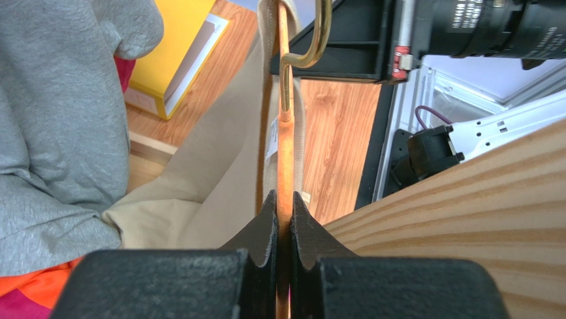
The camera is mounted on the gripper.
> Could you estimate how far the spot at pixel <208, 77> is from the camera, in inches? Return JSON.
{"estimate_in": 23}
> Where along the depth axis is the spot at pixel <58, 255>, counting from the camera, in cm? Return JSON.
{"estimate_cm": 30}
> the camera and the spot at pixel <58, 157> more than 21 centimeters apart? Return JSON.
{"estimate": true}
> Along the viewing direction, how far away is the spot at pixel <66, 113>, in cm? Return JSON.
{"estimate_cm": 30}
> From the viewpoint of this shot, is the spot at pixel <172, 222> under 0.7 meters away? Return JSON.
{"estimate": true}
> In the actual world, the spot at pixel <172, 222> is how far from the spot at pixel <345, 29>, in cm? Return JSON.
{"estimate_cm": 33}
